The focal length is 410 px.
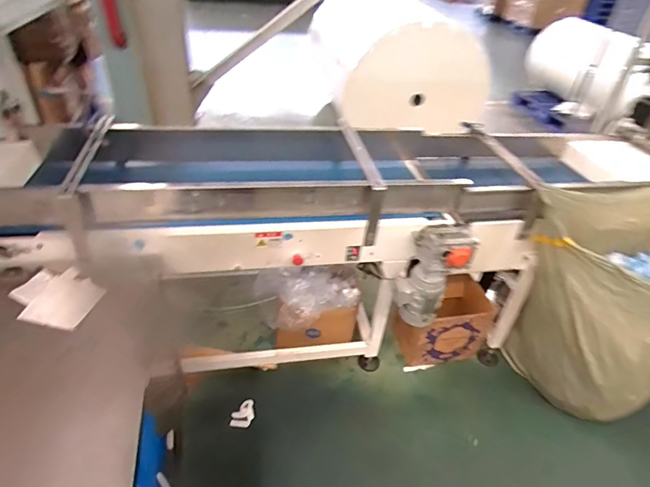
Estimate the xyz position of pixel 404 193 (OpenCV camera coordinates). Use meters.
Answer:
(0.264, -0.167, 1.356)

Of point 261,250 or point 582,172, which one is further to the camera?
point 582,172

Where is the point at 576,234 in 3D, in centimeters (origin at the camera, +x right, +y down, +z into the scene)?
(100.9, -3.4, 163.9)

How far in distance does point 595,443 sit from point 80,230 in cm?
217.6

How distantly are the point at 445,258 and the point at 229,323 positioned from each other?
1.144 meters

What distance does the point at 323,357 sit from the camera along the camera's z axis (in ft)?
6.004

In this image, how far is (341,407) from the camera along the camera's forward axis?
184.4 cm

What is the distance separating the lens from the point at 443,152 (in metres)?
1.928

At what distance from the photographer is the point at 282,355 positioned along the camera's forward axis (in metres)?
1.809

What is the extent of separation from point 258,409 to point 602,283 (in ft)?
4.625

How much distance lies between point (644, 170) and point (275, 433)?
2005mm

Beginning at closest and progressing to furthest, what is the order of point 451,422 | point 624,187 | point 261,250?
point 261,250
point 624,187
point 451,422

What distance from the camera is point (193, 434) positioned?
5.205ft

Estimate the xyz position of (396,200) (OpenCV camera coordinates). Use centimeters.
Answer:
(23.9, -14.3, 137.0)

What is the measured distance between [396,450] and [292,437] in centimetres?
49.1

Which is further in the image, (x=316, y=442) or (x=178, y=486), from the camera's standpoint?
(x=316, y=442)

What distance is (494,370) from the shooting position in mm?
1960

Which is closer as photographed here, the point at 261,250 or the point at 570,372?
the point at 261,250

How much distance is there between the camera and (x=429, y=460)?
6.079 ft

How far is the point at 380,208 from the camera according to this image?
4.465 feet

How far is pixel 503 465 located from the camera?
1828mm

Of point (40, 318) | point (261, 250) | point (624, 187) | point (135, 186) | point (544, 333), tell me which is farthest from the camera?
point (544, 333)

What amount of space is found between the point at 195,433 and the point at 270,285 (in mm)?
677
